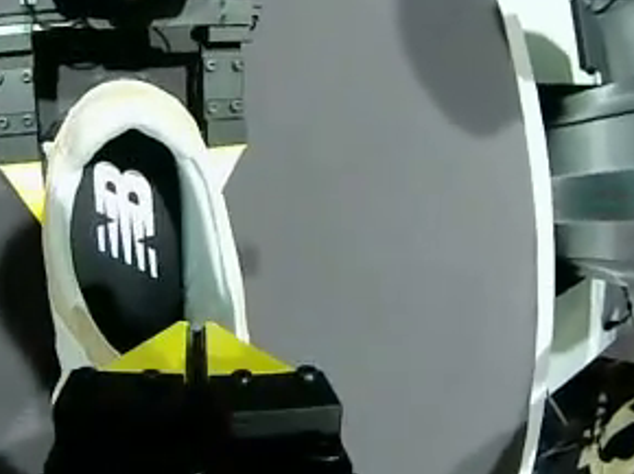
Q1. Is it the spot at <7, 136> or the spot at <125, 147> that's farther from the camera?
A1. The spot at <125, 147>

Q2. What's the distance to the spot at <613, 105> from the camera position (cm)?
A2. 62.1 centimeters

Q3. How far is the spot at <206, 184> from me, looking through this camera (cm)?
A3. 17.9 centimeters

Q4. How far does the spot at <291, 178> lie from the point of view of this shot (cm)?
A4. 29.7 centimeters

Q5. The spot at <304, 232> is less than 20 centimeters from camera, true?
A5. No

